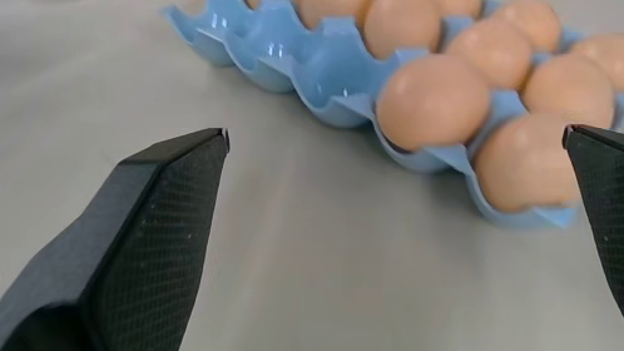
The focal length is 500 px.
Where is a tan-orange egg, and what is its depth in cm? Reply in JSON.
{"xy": [435, 102], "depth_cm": 19.6}
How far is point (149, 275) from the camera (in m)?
0.067
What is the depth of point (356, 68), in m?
0.239
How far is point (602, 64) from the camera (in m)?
0.259
